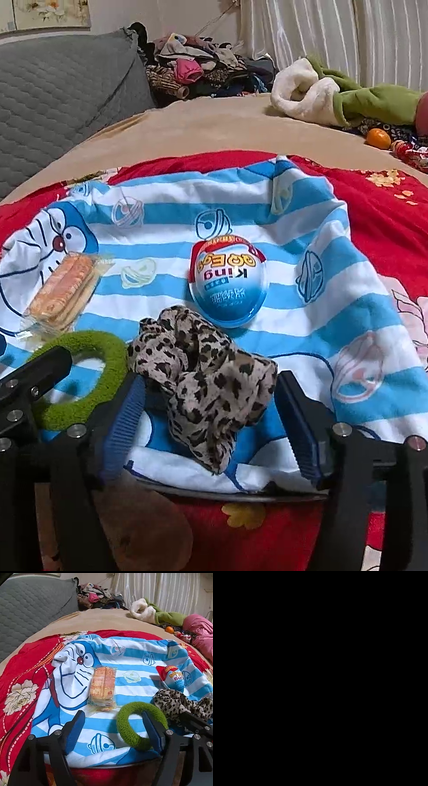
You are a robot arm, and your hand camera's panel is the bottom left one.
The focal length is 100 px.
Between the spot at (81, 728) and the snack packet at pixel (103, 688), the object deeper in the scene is the snack packet at pixel (103, 688).
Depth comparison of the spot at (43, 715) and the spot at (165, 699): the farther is the spot at (165, 699).
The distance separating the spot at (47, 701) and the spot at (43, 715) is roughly 20 mm.
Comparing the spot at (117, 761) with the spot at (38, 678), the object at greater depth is the spot at (38, 678).
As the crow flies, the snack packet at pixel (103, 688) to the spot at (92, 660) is 104 mm.
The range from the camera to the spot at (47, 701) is 119 mm.
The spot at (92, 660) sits 237 mm from the camera.
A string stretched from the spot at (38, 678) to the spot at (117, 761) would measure 218 mm.
